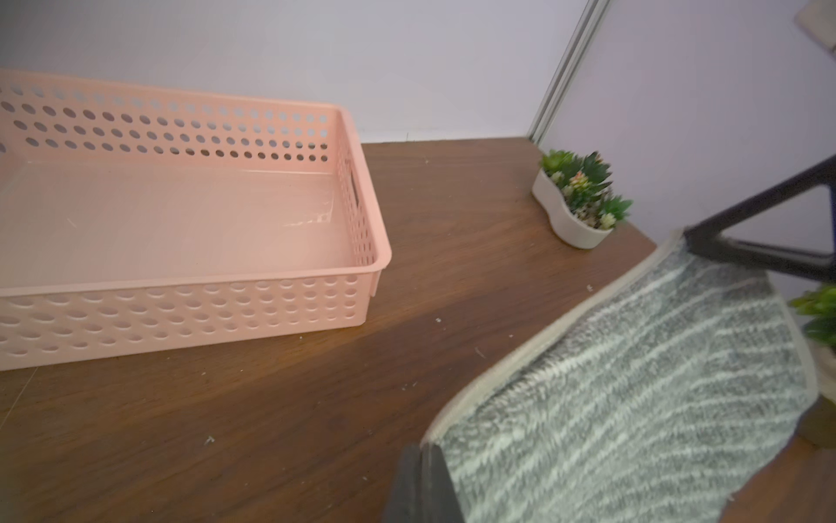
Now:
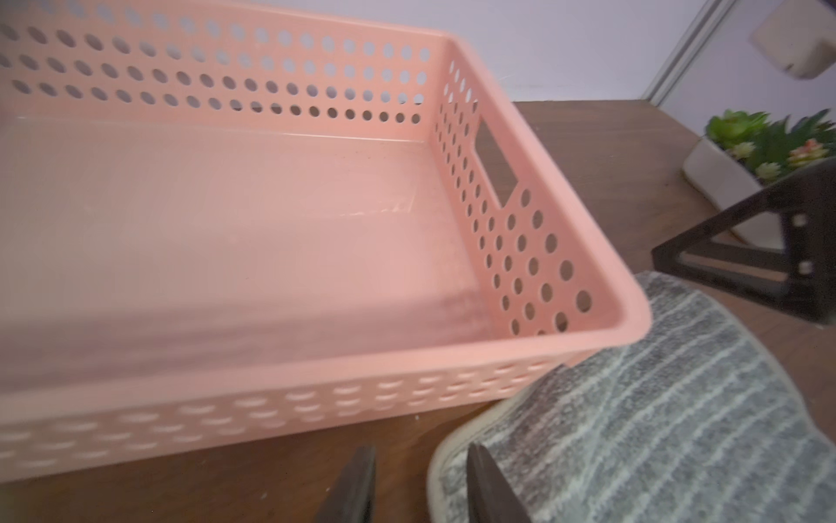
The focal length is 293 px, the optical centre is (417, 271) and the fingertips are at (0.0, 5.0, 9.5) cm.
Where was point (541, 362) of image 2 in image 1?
[350, 279]
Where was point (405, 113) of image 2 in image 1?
[316, 155]
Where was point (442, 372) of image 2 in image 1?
[292, 280]
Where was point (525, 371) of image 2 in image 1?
[347, 287]
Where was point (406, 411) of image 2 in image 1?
[290, 328]
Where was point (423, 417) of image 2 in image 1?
[304, 337]
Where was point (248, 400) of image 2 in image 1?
[182, 292]
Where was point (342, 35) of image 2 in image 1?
[264, 107]
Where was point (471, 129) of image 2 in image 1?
[348, 164]
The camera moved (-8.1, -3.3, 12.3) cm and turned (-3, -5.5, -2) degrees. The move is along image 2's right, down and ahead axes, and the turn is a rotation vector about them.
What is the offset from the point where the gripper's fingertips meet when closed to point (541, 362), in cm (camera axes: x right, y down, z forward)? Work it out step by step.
Same point in image 1: (350, 279)
Lens distortion: small
Corrected for the turn = (350, 279) rotated by (3, 5.5, 2) degrees = (379, 262)
Shift in x = 379 − 541 = -162 px
Pixels from centre = 379 − 417 = -38 px
Depth = (focal length × move right − pixels from centre × move ahead) ÷ shift = (293 × (-8.1) − (-38) × 12.3) ÷ (-162) = (-2373.3 − (-467.4)) ÷ (-162) = -1905.9 ÷ (-162) = 11.8 cm
Right of the camera ≈ 4.9 cm
Down from the camera ≈ 3.4 cm
From the fingertips = (right, down, depth) − fingertips = (4.9, 3.4, 11.8) − (0.0, 5.0, 9.5) = (4.9, -1.6, 2.3) cm
Is that point where the fingertips would close? no
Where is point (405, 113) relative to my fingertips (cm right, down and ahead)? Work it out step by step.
Same point in image 1: (316, 155)
Lens distortion: small
Corrected for the turn = (316, 155) rotated by (3, 5.5, 2) degrees = (349, 137)
Shift in x = 349 − 405 = -56 px
Pixels from centre = 349 − 417 = -68 px
Depth = (focal length × move right − pixels from centre × move ahead) ÷ shift = (293 × (-8.1) − (-68) × 12.3) ÷ (-56) = (-2373.3 − (-836.4)) ÷ (-56) = -1536.9 ÷ (-56) = 27.4 cm
Right of the camera ≈ -1.1 cm
Down from the camera ≈ -13.8 cm
From the fingertips = (right, down, depth) − fingertips = (-1.1, -13.8, 27.4) − (0.0, 5.0, 9.5) = (-1.1, -18.8, 17.9) cm
Is that point where the fingertips would close? no
